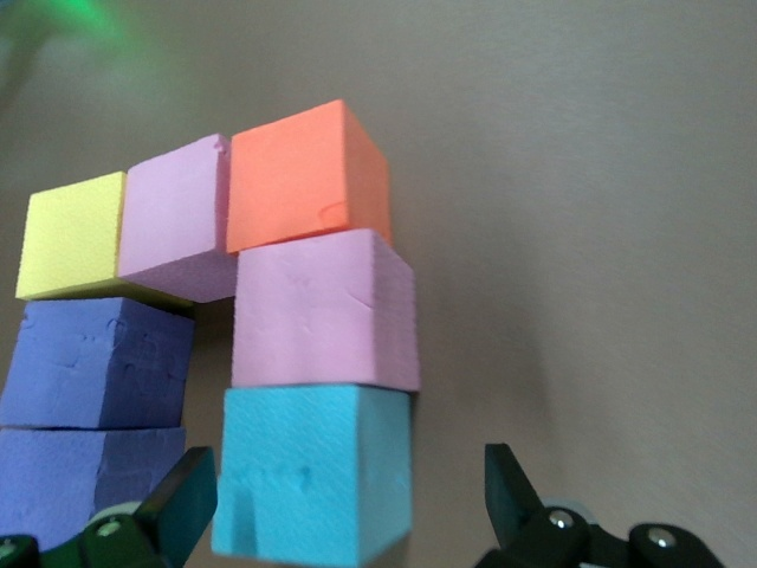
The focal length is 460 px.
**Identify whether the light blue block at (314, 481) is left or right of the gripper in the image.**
Left

